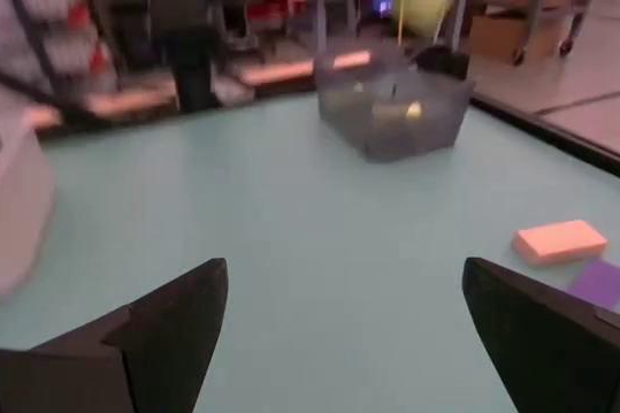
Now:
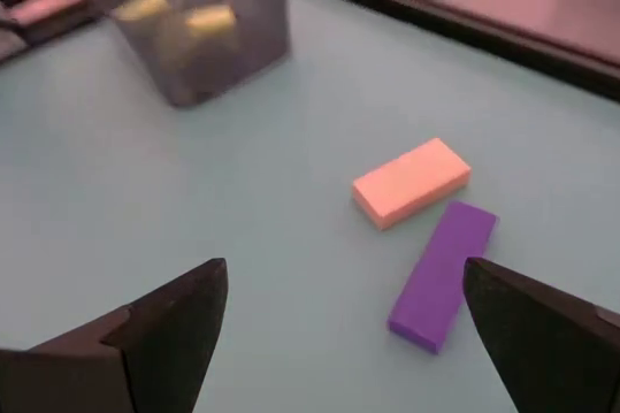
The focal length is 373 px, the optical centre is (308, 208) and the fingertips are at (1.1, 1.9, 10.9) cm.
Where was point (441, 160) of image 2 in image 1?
[584, 232]
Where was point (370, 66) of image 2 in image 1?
[520, 165]
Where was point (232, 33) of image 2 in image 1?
[415, 123]
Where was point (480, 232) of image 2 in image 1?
[616, 284]
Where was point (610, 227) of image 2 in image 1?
out of view
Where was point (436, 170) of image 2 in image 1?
[582, 237]
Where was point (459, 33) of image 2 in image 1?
[597, 160]
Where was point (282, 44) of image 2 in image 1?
[449, 137]
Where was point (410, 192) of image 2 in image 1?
[561, 246]
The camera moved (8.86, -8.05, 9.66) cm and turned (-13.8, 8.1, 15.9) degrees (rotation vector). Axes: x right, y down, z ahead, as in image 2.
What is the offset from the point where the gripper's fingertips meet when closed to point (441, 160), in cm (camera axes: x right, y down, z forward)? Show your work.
Same point in image 1: (584, 232)
Lens distortion: small
Without the rotation = (584, 232) rotated by (13.8, -8.1, -15.9) degrees = (502, 78)
Shift in y = 78 − 160 = -82 px
Pixels from centre = 78 − 208 = -130 px
Depth = (focal length × move down − pixels from centre × move ahead) / shift = (373 × (-8.05) − (-130) × 9.66) / (-82) = (-3002.65 − (-1255.8)) / (-82) = -1746.85 / (-82) = 21.3 cm
Right of the camera = (x − centre x) × depth / focal length = (441 − 308) × 21.3 / 373 = 7.6 cm
Down from the camera = (y − centre y) × depth / focal length = (160 − 208) × 21.3 / 373 = -2.7 cm
Offset = (right, down, depth) − fingertips = (7.6, -2.7, 21.3) − (1.1, 1.9, 10.9) = (6.5, -4.6, 10.4) cm
Between the fingers? no
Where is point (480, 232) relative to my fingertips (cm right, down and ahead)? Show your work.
Same point in image 1: (616, 284)
Lens distortion: small
Without the rotation = (616, 284) rotated by (13.8, -8.1, -15.9) degrees = (534, 119)
Shift in y = 119 − 232 = -113 px
Pixels from centre = 119 − 208 = -89 px
Depth = (focal length × move down − pixels from centre × move ahead) / shift = (373 × (-8.05) − (-89) × 9.66) / (-113) = (-3002.65 − (-859.74)) / (-113) = -2142.91 / (-113) = 19.0 cm
Right of the camera = (x − centre x) × depth / focal length = (480 − 308) × 19.0 / 373 = 8.8 cm
Down from the camera = (y − centre y) × depth / focal length = (232 − 208) × 19.0 / 373 = 1.2 cm
Offset = (right, down, depth) − fingertips = (8.8, 1.2, 19.0) − (1.1, 1.9, 10.9) = (7.7, -0.7, 8.1) cm
Between the fingers? no
